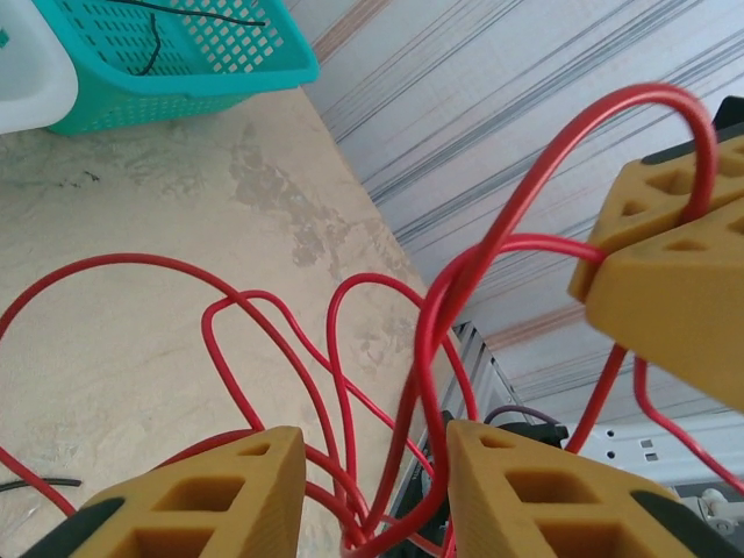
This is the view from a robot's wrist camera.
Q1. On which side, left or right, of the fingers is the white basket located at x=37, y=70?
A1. left

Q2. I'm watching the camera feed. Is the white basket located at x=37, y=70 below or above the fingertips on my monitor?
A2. above

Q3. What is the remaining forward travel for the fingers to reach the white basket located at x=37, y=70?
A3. 0.169 meters

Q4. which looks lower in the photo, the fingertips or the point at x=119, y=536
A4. the point at x=119, y=536

